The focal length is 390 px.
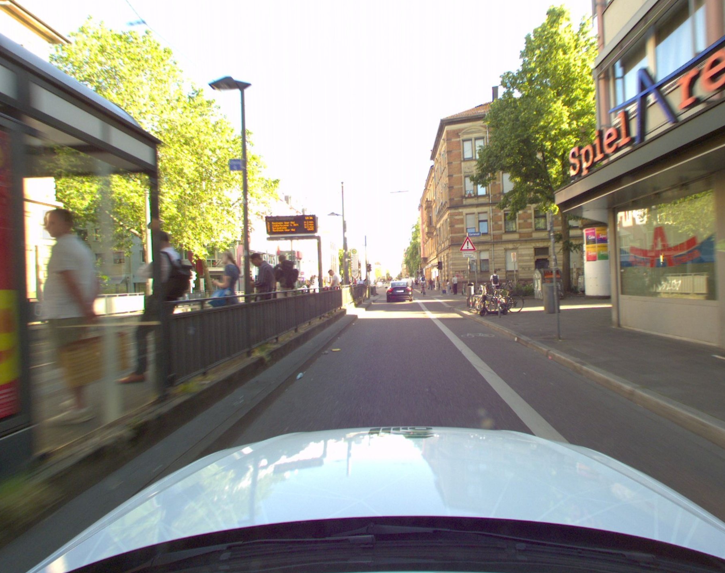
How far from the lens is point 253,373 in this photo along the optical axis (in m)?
5.96

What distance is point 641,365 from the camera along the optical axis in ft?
18.4

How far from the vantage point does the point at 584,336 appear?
8.22m

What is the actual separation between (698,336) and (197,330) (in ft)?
27.0

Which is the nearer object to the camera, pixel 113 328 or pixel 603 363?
pixel 113 328

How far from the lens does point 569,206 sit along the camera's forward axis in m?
9.46

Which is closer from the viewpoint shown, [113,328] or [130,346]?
[113,328]

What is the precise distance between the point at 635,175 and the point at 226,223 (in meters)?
37.0

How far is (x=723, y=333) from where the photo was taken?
5.97m

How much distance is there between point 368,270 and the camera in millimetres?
35144

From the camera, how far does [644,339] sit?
748 centimetres

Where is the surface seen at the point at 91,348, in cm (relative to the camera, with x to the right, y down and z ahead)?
(-221, 50, 344)

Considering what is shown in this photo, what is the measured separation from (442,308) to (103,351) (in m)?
18.7

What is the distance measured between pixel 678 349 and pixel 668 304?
4.91 ft

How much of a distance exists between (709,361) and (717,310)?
51.5 inches

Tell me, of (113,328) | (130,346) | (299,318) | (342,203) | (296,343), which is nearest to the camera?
(113,328)

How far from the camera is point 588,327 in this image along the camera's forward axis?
949 centimetres

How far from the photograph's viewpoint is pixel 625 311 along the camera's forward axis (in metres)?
8.83

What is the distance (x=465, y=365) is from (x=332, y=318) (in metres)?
6.86

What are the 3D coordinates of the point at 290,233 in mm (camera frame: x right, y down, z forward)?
(-2256, -1696, 12923)

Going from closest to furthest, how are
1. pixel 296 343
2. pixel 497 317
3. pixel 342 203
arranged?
pixel 296 343 → pixel 497 317 → pixel 342 203

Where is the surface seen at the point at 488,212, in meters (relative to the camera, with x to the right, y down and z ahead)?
(12.34, -7.05, 36.74)

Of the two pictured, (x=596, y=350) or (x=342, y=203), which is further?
(x=342, y=203)
